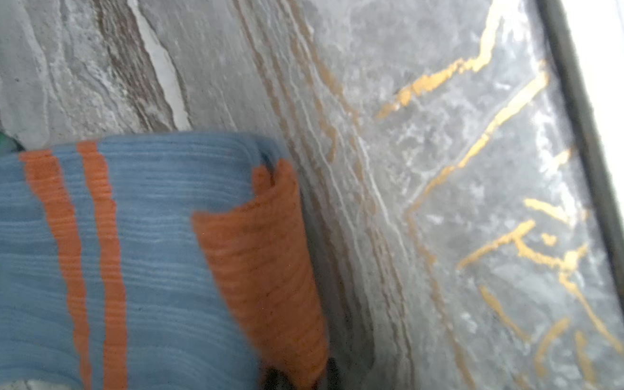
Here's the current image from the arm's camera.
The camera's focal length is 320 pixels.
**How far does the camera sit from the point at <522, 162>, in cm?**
It's about 7.7 cm away.

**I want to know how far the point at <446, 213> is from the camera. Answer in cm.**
Around 8.4 cm.

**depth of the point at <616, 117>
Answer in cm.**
7.0 cm from the camera.

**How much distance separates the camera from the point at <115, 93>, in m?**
0.106 m from the camera.

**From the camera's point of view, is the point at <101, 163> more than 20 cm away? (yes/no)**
no

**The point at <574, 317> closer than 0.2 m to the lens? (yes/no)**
yes

